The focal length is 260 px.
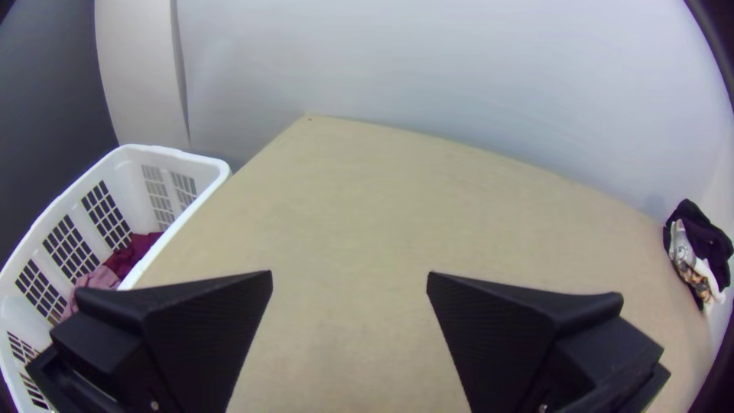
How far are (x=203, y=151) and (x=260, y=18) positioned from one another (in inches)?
17.23

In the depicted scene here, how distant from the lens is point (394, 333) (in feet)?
0.66

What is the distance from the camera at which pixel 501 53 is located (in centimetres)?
37.1

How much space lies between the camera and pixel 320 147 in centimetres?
43.0

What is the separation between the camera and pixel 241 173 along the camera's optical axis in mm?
366

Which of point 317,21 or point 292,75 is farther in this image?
point 292,75

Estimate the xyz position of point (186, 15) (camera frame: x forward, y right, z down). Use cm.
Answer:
(43.6, -41.2, -50.0)

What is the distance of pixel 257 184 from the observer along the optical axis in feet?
1.14

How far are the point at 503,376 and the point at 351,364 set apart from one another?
0.491 ft

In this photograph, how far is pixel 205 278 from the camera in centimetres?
22.8

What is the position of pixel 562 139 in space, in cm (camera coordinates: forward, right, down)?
(42.3, 47.0, -15.8)

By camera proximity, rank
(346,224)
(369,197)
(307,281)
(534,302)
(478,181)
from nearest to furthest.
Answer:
(534,302), (307,281), (346,224), (369,197), (478,181)

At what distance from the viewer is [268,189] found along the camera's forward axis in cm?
33.9

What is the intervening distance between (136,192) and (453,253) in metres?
0.67

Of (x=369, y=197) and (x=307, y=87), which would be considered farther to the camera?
(x=307, y=87)

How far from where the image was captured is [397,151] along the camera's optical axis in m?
0.43

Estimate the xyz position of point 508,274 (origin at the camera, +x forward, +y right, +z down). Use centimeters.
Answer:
(24.6, 17.6, 7.0)

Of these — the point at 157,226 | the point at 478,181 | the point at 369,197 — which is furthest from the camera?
the point at 157,226

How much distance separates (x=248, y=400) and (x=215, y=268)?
0.14 meters

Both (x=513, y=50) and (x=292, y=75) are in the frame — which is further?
(x=292, y=75)

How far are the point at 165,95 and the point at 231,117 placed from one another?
0.913ft

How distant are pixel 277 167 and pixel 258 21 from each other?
0.36 metres

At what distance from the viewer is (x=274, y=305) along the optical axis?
21.5 cm
